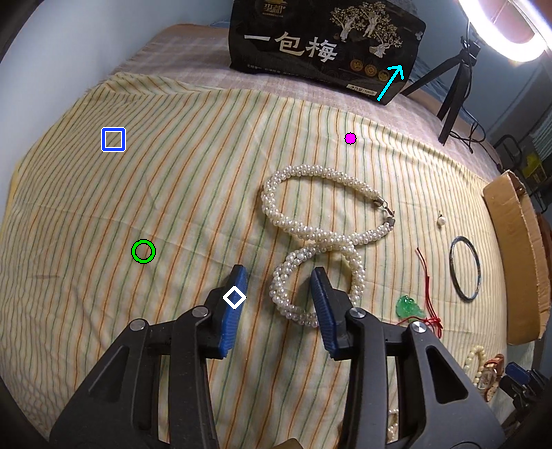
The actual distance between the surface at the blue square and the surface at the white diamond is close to 168 mm.
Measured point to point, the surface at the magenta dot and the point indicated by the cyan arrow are 157 mm apart.
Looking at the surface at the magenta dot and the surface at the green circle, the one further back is the surface at the magenta dot.
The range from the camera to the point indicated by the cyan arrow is 192 mm.
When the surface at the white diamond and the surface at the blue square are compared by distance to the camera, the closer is the surface at the white diamond.
